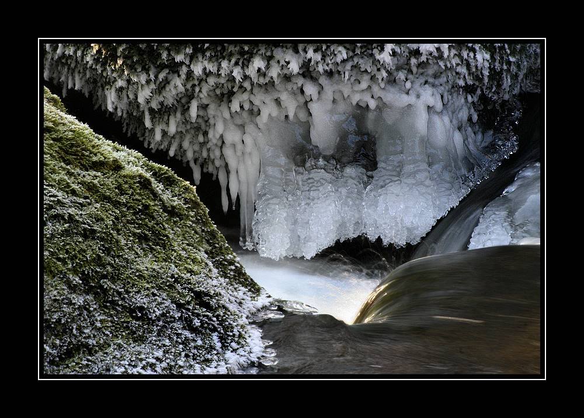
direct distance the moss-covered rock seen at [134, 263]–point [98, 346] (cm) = 19
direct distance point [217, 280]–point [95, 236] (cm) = 28
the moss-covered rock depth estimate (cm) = 144
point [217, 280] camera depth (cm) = 150
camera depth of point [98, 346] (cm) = 136
